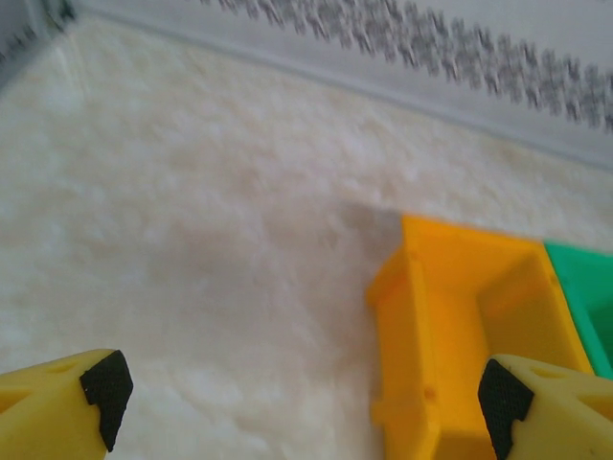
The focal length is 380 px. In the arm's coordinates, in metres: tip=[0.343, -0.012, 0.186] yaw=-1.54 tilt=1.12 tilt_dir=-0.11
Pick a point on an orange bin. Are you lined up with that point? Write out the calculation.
Orange bin: at (463, 296)
Going straight down, the gripper lands at: (224, 454)
Gap right in the picture ≈ 0.197 m
Gap up in the picture ≈ 0.129 m
Picture right, in the arm's axes = (cos(yaw), sin(yaw)) = (cos(-1.54), sin(-1.54)) = (0.031, -1.000)
Picture up, in the arm's axes = (-sin(yaw), cos(yaw)) = (1.000, 0.031)
Move = gap right * picture right + gap up * picture up = 0.197 * (0.031, -1.000) + 0.129 * (1.000, 0.031) = (0.135, -0.193) m
Target = tip + move = (0.343, -0.012) + (0.135, -0.193) = (0.478, -0.205) m
Distance to move = sqrt(0.135^2 + (-0.193)^2) = 0.236 m
Lined up (within 0.02 m)? 0.236 >= 0.02, so no
